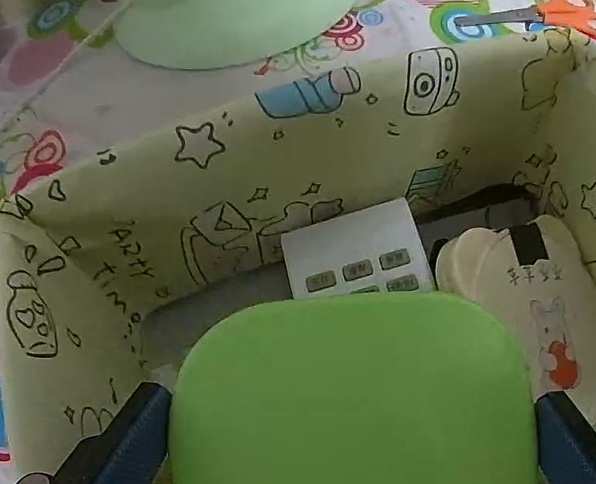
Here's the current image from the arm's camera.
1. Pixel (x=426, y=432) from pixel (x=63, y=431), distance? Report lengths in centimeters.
About 8.9 centimeters apart.
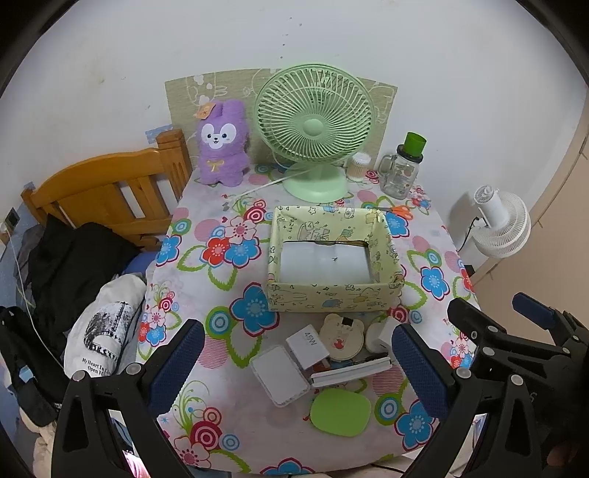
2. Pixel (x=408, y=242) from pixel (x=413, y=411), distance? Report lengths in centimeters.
About 36.2 centimeters apart.
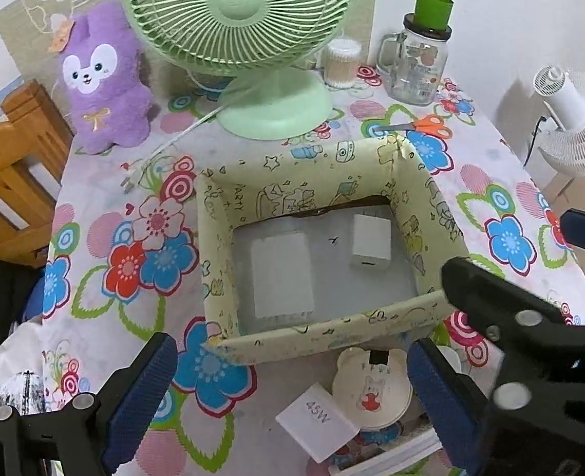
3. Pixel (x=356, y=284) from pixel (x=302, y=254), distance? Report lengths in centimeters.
About 6.4 centimeters apart.
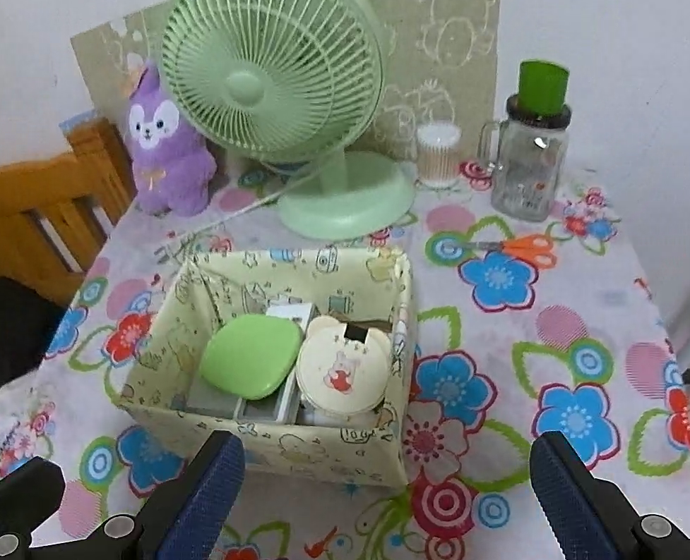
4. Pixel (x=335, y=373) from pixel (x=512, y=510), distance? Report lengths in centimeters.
About 17.0 centimeters apart.
